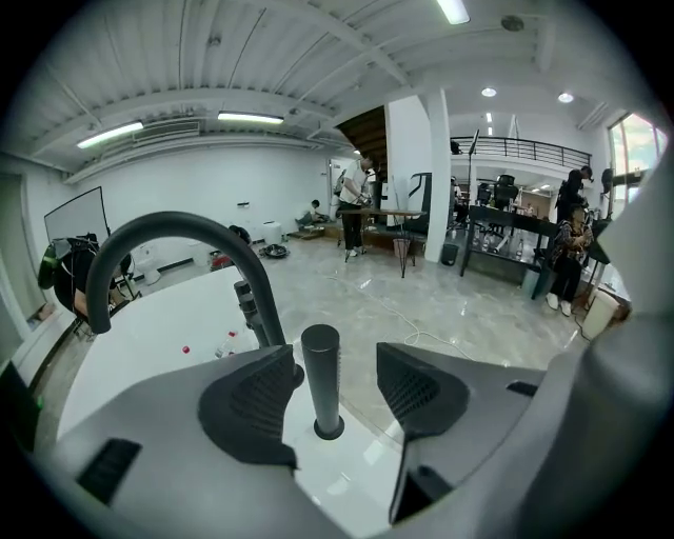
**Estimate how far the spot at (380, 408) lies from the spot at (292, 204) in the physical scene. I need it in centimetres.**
484

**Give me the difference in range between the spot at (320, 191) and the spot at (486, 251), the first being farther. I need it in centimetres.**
334

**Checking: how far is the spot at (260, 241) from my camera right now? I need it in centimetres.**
406

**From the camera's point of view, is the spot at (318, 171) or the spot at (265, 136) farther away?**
spot at (318, 171)

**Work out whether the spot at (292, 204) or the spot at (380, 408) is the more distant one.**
spot at (292, 204)

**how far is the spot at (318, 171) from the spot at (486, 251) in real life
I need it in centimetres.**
491

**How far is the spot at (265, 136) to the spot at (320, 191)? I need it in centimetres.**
232

